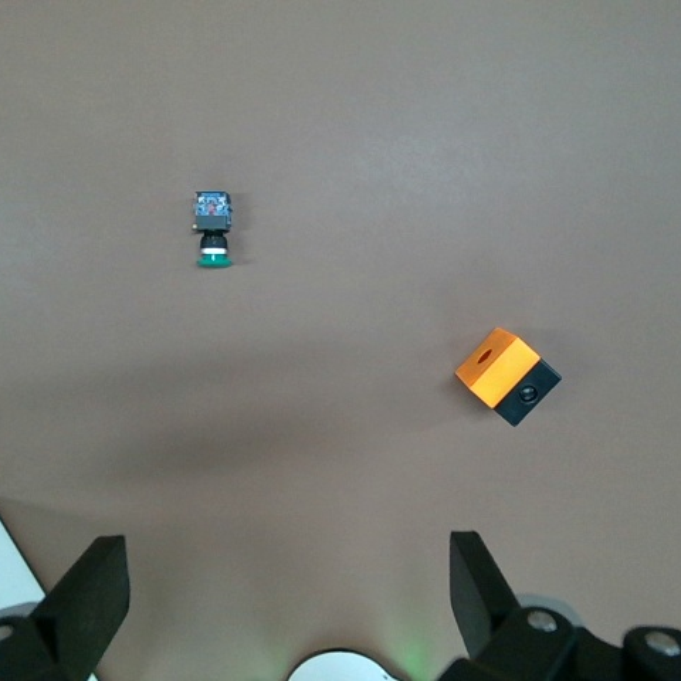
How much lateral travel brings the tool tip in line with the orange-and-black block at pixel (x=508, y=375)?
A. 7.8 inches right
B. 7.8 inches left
A.
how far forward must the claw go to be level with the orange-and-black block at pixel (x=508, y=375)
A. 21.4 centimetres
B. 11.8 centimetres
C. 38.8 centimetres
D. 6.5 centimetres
C.
